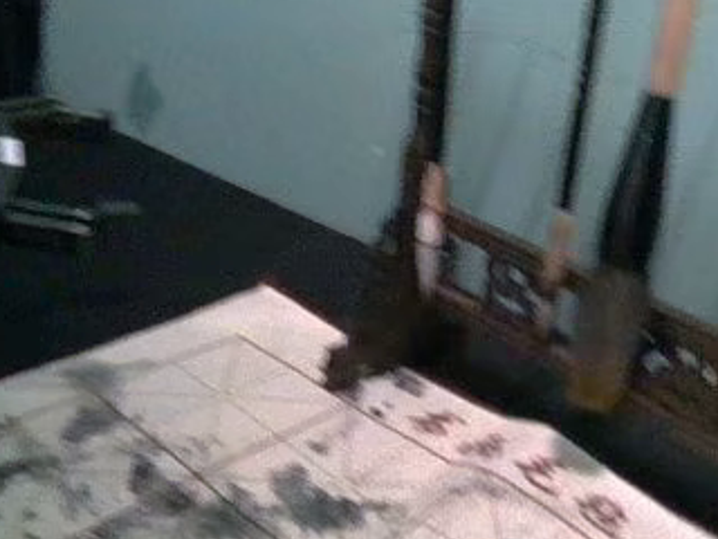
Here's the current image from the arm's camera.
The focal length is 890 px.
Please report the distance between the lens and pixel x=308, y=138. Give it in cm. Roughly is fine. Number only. 72
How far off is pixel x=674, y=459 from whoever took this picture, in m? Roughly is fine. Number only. 0.44
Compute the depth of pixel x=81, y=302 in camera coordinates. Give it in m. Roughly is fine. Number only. 0.58
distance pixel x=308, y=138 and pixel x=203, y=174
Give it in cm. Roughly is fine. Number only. 14
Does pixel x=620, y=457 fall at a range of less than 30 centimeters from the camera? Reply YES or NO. NO
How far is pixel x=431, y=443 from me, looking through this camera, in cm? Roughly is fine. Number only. 45
